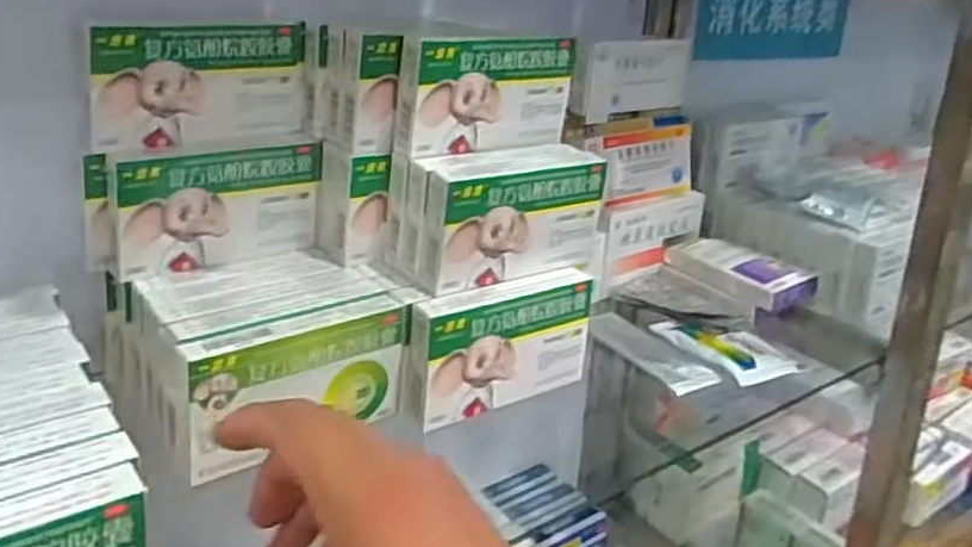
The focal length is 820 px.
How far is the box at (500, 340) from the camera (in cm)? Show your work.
Endpoints: (408, 370), (588, 329)
Real size ≈ 11.8 cm
Size in pixels = √((588 − 408)² + (370 − 329)²) = 185 px
Distance = focal length × real size ÷ size in pixels = 820 × 11.8 ÷ 185 = 52.3 cm
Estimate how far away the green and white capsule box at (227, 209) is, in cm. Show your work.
Endpoints: (111, 217), (316, 200)
Real size ≈ 13.1 cm
Size in pixels = √((316 − 111)² + (217 − 200)²) = 206 px
Distance = focal length × real size ÷ size in pixels = 820 × 13.1 ÷ 206 = 52.1 cm
